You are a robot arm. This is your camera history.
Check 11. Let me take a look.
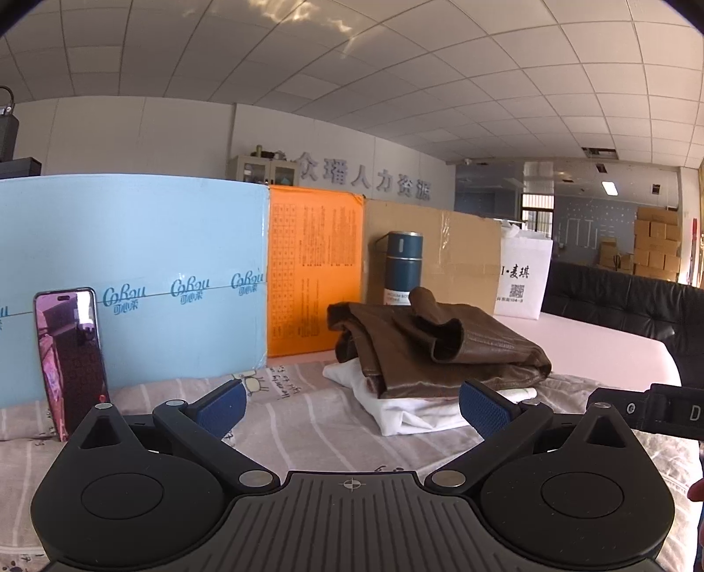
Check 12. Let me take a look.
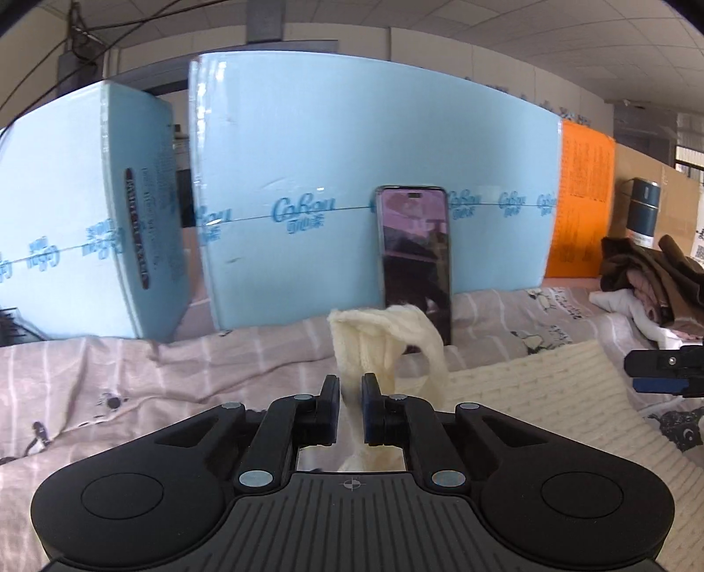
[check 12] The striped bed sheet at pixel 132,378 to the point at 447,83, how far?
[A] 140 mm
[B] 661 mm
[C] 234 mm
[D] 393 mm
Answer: D
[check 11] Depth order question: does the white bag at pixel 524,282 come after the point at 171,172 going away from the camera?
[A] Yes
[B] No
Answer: B
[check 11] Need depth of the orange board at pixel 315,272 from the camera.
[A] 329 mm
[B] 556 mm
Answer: B
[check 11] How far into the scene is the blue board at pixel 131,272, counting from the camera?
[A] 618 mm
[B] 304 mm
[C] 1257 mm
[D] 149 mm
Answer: B
